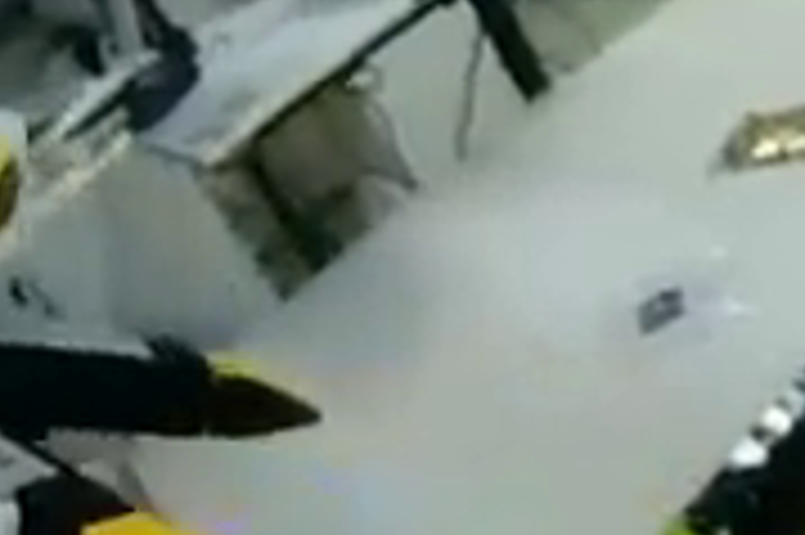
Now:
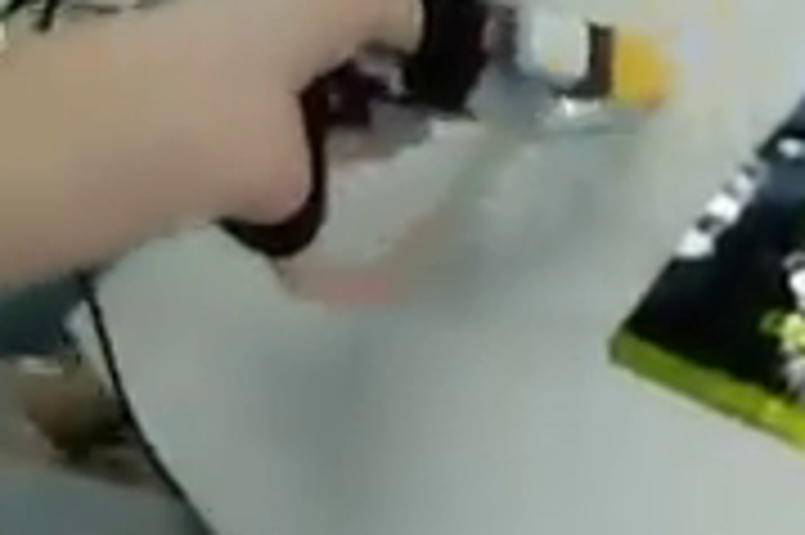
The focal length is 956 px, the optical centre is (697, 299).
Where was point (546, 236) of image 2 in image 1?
[608, 435]
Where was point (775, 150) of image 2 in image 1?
out of view
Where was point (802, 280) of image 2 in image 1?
out of view
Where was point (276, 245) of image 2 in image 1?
moved
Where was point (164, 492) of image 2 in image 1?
out of view
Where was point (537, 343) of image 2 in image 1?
out of view
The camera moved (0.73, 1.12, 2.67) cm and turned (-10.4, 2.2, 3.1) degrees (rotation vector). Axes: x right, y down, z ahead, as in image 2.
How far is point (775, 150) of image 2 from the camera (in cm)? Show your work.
In image 1: out of view, so can't triangulate
Estimated depth ≈ 32.1 cm
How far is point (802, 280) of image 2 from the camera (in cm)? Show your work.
In image 1: out of view, so can't triangulate
Estimated depth ≈ 27.6 cm
